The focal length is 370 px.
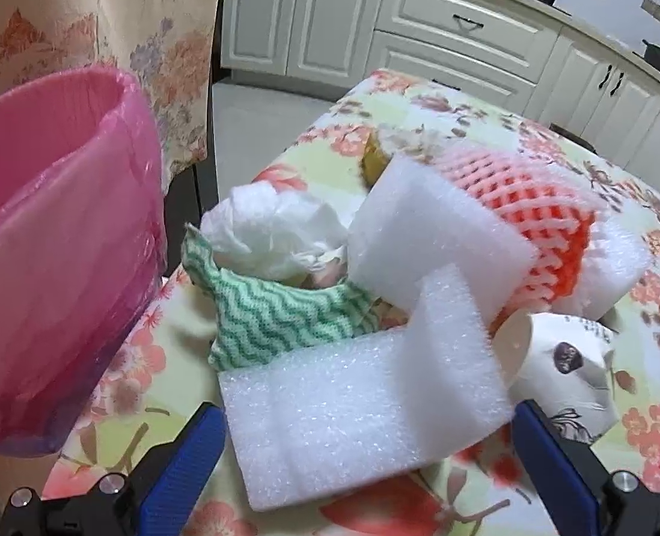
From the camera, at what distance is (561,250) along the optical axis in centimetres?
13.7

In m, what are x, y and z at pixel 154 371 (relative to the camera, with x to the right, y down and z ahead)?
(-0.081, 0.045, 0.151)

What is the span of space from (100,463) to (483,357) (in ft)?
0.516

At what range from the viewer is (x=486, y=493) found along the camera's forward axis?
128 mm

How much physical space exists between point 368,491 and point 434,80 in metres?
1.671

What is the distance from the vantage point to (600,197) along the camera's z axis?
1.038 ft

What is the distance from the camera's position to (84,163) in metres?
0.126

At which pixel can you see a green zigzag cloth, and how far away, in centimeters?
(274,313), 13.6 centimeters

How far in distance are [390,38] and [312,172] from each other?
4.869 ft

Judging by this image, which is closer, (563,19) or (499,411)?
(499,411)

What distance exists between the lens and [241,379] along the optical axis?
12.8cm

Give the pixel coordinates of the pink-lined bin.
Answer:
[16,270]

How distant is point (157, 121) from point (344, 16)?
1313mm

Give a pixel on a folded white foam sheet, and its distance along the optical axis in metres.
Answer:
(347, 420), 0.116 metres

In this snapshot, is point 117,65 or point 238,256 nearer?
point 238,256

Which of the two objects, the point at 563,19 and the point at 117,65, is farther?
the point at 563,19

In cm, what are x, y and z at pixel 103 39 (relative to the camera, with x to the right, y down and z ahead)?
(-23.5, -23.7, 27.1)

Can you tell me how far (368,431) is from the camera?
11.3 cm

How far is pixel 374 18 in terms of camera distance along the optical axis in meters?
1.332

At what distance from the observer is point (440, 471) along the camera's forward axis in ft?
0.441
